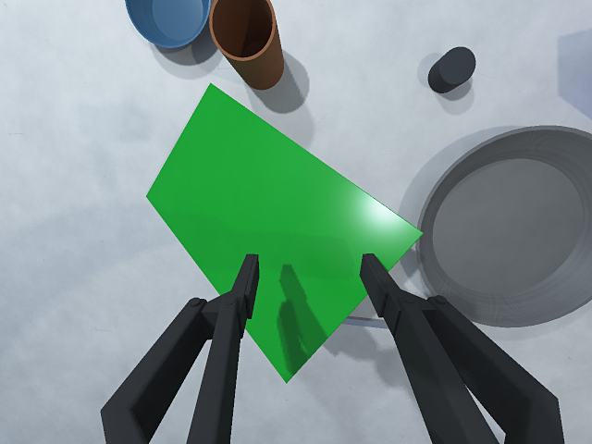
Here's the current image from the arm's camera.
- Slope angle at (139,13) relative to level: 51°
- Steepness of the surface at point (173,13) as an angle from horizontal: 0°
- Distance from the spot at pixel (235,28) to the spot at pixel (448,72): 21 cm
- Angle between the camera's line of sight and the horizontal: 78°
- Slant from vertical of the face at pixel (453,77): 90°
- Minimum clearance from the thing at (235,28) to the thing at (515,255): 20 cm
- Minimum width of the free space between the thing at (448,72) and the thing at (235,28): 15 cm
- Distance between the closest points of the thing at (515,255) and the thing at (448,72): 6 cm
